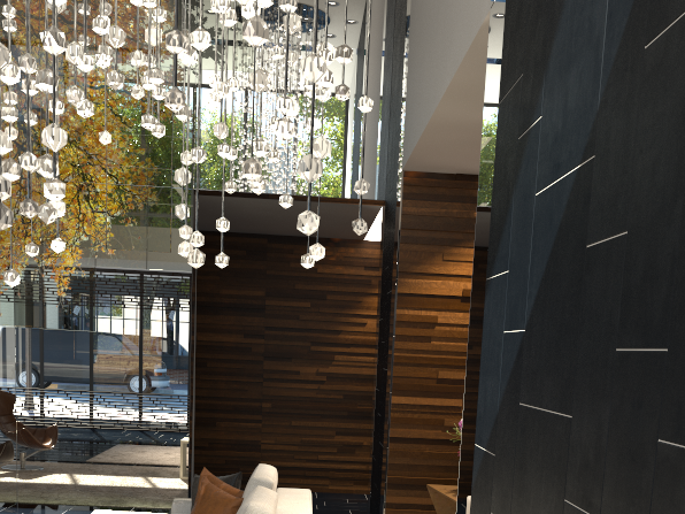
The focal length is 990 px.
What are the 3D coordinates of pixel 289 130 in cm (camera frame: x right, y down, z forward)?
(-10, -23, 199)

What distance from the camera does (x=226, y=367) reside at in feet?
36.4

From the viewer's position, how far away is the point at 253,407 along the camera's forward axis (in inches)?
436

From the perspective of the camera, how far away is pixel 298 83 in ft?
27.6

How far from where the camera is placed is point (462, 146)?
6145 mm

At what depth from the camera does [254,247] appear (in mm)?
11232

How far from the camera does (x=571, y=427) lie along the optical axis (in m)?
2.19

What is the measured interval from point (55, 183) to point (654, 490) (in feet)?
4.00

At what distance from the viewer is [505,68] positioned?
11.3ft

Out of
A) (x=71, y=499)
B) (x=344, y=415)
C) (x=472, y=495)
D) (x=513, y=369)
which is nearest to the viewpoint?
(x=513, y=369)

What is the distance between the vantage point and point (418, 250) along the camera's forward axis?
22.9 ft

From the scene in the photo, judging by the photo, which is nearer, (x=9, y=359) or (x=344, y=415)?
(x=9, y=359)

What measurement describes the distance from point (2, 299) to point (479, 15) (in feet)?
14.8

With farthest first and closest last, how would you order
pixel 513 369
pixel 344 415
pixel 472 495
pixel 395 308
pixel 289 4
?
1. pixel 344 415
2. pixel 395 308
3. pixel 472 495
4. pixel 513 369
5. pixel 289 4

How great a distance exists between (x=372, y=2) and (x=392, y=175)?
4.88ft

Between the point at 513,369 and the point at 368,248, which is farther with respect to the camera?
the point at 368,248

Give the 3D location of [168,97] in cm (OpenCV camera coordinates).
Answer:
(-28, -24, 170)

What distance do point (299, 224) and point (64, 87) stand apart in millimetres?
5941

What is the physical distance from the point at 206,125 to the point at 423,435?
123 inches

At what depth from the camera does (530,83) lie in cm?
301

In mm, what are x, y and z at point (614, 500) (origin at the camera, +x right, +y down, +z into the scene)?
(520, 451, 1837)

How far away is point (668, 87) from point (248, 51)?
22.5 feet

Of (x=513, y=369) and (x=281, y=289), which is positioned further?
(x=281, y=289)
